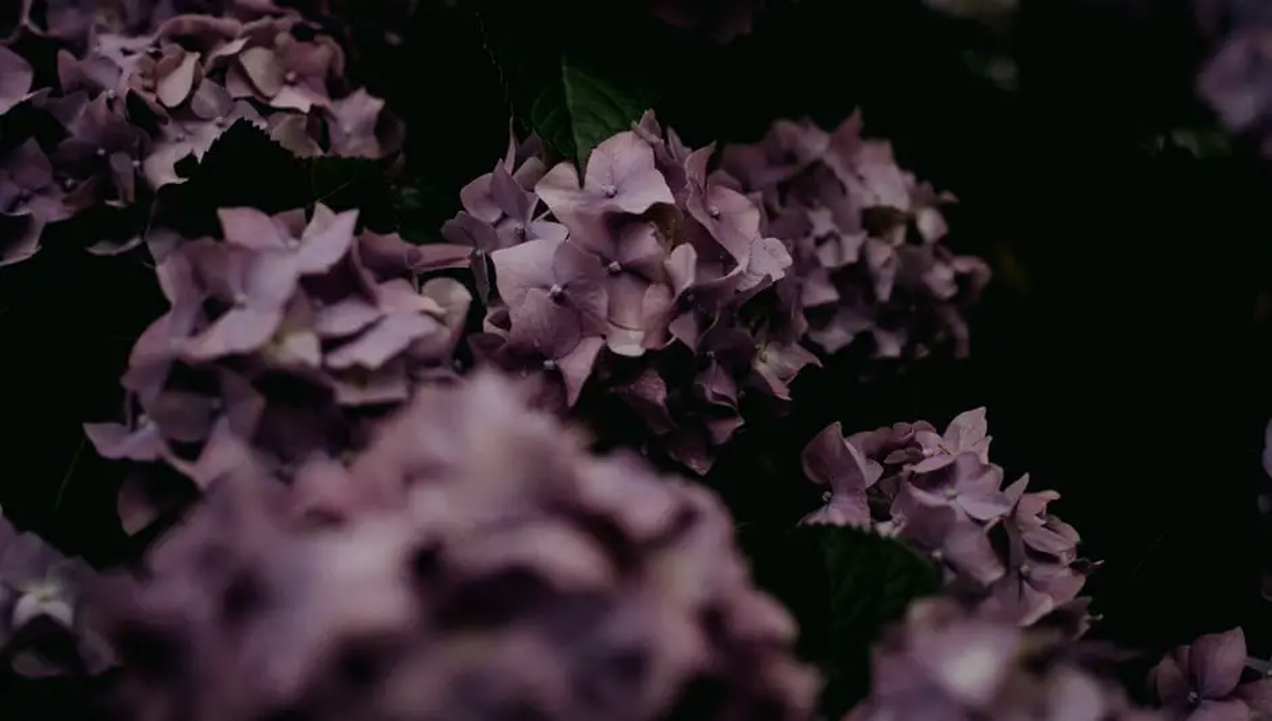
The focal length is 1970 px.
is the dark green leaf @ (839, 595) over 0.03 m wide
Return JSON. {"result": true}
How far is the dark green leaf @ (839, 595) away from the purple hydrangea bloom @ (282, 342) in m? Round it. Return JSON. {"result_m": 0.23}
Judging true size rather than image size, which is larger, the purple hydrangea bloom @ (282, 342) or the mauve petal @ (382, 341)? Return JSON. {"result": "purple hydrangea bloom"}
